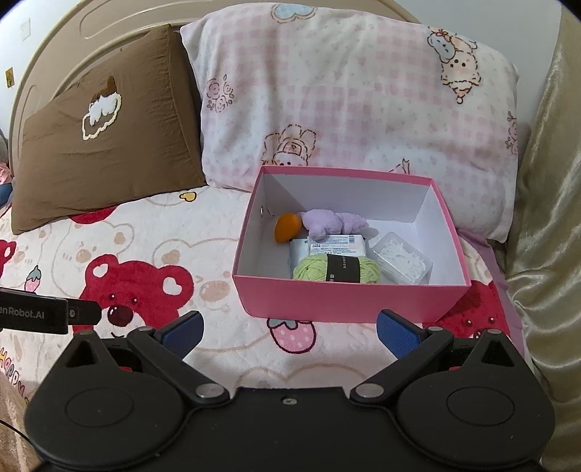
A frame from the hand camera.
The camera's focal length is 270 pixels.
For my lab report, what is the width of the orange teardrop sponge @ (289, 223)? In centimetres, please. 4.1 centimetres
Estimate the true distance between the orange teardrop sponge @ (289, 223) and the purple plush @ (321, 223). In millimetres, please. 56 millimetres
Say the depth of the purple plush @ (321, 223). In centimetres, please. 39.4 centimetres
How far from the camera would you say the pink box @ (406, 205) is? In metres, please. 0.430 metres
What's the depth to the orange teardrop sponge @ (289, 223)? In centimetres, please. 42.3 centimetres
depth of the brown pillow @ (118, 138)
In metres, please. 0.434 metres
